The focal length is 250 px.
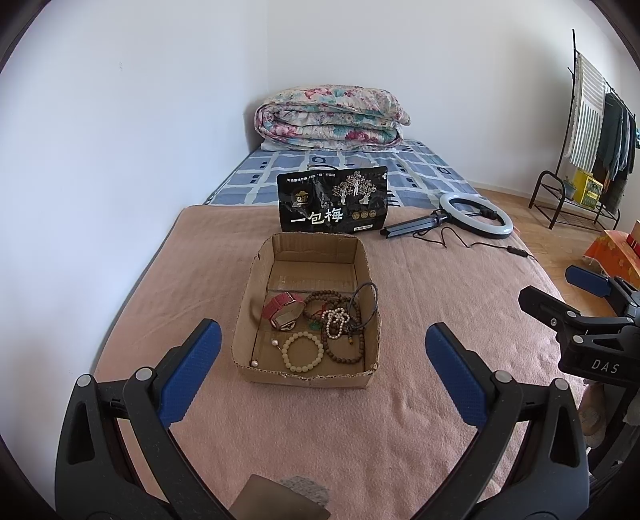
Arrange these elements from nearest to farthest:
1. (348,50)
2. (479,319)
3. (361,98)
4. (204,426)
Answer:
(204,426) < (479,319) < (361,98) < (348,50)

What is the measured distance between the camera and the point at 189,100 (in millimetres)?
538

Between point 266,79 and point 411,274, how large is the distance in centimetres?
146.5

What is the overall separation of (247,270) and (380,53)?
5.178 feet

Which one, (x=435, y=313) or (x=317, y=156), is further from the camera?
(x=317, y=156)

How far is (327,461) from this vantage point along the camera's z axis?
20.7 cm

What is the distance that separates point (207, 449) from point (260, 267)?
0.294 meters

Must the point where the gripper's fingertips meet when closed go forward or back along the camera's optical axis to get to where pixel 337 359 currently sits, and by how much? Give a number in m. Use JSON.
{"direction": "forward", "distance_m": 0.176}

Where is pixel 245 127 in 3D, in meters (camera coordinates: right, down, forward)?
(-0.360, -0.594, 1.032)

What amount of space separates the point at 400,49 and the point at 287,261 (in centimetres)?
160.4

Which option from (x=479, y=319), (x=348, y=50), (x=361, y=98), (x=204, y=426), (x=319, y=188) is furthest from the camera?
(x=348, y=50)

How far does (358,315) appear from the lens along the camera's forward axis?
368 mm

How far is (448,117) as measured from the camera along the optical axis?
1.395m

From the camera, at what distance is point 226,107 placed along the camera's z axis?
2.565ft

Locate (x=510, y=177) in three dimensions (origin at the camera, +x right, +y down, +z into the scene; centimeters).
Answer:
(163.2, -64.4, 159.8)

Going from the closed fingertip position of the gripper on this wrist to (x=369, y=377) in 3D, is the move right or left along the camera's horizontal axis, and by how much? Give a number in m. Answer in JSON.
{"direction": "right", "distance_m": 0.054}

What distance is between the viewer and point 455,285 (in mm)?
426

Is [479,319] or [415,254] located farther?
[415,254]

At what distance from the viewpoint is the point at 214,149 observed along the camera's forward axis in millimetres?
754

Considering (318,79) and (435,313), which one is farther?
(318,79)

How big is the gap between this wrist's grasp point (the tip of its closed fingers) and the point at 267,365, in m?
0.219

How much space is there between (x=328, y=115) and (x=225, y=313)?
1.008m

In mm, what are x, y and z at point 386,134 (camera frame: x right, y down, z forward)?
(320, -580, 1089)

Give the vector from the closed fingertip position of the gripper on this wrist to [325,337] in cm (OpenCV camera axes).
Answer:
(0.5, 8.5, 20.3)

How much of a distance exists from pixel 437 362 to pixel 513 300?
1.514 ft

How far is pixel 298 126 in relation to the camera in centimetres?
104.9

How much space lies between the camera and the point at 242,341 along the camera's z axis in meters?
0.291
